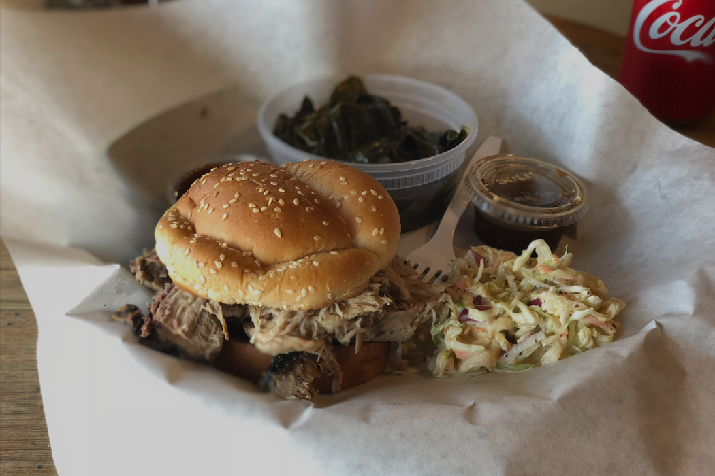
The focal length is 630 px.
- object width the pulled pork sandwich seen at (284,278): 123mm
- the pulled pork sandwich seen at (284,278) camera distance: 241mm
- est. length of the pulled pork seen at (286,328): 126mm
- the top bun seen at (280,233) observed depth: 249mm
